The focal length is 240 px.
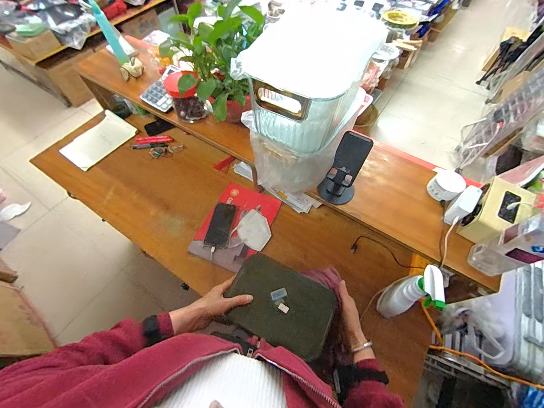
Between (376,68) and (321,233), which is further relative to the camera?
(376,68)

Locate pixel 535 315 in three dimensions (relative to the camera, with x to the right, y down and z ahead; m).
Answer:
(0.923, 0.389, 0.836)

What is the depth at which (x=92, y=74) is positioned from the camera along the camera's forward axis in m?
0.93

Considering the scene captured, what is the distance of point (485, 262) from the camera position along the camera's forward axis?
0.51 metres

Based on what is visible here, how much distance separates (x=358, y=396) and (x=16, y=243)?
2360 mm

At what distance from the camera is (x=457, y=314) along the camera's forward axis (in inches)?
33.91

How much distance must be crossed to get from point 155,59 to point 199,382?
3.386ft

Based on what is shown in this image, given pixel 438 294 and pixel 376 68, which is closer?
pixel 438 294

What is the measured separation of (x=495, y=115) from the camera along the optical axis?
66.83 inches

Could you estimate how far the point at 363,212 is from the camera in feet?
2.01

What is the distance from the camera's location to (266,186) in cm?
57.2

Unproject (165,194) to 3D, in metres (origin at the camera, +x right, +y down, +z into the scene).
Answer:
(-0.394, -0.035, 0.883)

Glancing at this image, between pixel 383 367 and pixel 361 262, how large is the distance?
0.31m

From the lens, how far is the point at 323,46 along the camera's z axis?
5.096 ft

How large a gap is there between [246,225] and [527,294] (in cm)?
104.7

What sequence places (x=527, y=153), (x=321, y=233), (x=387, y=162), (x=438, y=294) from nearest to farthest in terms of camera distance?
1. (x=438, y=294)
2. (x=387, y=162)
3. (x=321, y=233)
4. (x=527, y=153)

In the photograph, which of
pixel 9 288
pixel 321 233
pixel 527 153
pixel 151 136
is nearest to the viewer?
pixel 321 233

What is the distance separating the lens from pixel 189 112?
740 mm

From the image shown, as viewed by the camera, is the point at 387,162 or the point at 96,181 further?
the point at 96,181

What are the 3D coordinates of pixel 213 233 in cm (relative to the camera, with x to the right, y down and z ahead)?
(-18.9, 9.6, 77.5)

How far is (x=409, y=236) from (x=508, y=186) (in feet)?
0.79

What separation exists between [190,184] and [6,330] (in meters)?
1.25

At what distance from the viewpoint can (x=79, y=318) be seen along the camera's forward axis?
1.43 m
